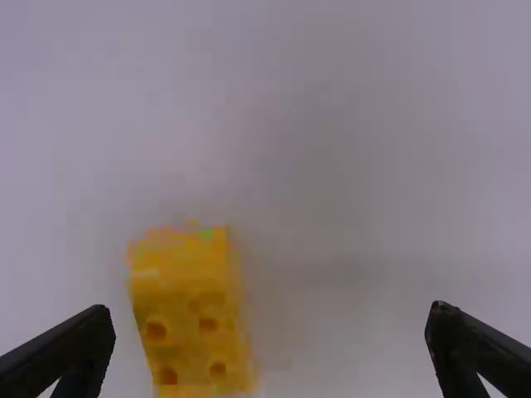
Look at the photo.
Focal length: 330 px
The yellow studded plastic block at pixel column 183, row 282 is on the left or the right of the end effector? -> left
